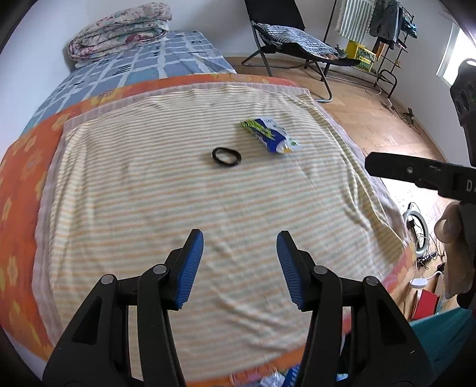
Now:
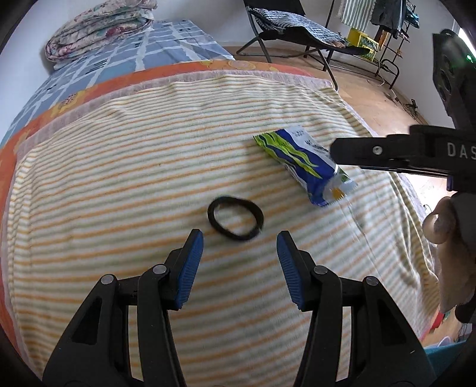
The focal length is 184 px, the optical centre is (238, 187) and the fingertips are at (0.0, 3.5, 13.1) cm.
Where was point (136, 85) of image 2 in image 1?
[165, 89]
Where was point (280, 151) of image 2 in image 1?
[254, 129]
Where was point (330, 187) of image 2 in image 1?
[281, 146]
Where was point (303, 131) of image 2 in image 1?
[272, 120]
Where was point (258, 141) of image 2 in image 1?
[243, 124]
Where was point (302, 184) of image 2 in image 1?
[265, 145]
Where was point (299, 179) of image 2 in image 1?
[264, 142]
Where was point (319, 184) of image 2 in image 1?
[274, 144]
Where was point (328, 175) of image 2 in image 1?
[280, 139]
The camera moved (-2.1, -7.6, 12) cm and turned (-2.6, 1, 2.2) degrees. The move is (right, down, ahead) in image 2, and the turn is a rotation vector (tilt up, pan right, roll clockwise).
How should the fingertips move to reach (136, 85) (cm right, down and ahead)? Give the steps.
In image 1: (165, 89)
Lens distortion: too large to triangulate
Estimated depth ~ 21.5 cm
Right of the camera ~ -15.6 cm
Down from the camera ~ -15.5 cm
From the fingertips = (right, down, depth) - fingertips = (-15.6, -15.5, 21.5) - (0.0, 3.5, 13.1) = (-15.6, -19.0, 8.4) cm
Is that point where the fingertips would close? no
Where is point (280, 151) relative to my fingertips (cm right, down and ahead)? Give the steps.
In image 1: (254, 129)
Lens distortion: too large to triangulate
Estimated depth ~ 16.8 cm
Right of the camera = (x - centre x) * depth / focal length = (280 - 238) * 16.8 / 184 = 3.8 cm
Down from the camera = (y - centre y) * depth / focal length = (151 - 187) * 16.8 / 184 = -3.3 cm
From the fingertips = (right, down, depth) - fingertips = (3.8, -3.3, 16.8) - (0.0, 3.5, 13.1) = (3.8, -6.8, 3.7) cm
Is that point where the fingertips would close? no
